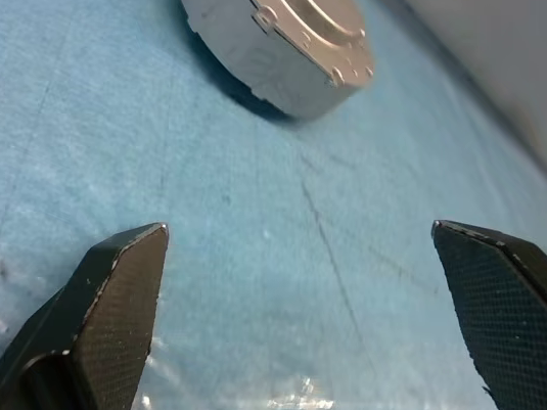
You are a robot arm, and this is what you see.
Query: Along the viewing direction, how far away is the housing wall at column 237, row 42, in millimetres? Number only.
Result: 155
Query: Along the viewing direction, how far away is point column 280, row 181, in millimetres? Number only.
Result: 173
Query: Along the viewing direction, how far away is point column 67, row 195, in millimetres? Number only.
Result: 105
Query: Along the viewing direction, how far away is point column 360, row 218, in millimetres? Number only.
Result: 208
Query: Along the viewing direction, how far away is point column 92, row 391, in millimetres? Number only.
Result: 62
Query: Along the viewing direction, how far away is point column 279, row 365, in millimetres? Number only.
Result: 133
